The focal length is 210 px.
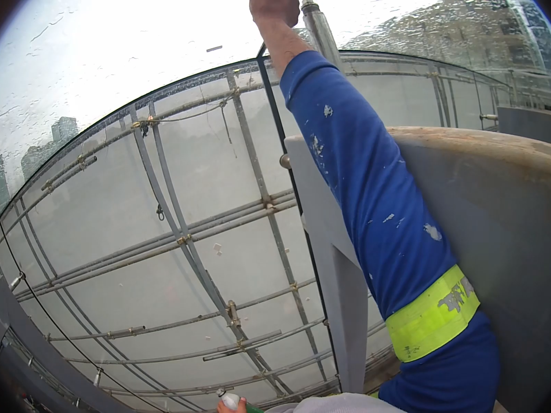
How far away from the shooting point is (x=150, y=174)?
1.379 meters

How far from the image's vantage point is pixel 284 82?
21.9 centimetres

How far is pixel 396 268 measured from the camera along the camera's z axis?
0.458 ft

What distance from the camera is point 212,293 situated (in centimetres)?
162.3

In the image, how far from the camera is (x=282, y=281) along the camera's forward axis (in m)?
2.093

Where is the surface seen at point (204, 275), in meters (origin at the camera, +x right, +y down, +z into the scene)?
(-0.567, 0.549, 1.565)

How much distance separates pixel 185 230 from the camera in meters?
1.504

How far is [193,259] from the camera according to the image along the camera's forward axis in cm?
152.3

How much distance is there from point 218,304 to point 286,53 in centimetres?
190.0

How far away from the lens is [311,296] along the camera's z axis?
202.6 cm

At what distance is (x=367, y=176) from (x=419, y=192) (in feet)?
0.173

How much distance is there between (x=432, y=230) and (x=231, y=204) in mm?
1635

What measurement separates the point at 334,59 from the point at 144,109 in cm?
150.6

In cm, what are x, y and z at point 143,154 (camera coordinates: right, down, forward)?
(-97.9, -38.4, 132.2)

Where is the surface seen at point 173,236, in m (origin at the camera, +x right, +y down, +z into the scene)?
(-0.785, 0.228, 1.485)

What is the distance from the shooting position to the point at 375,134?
0.552 ft
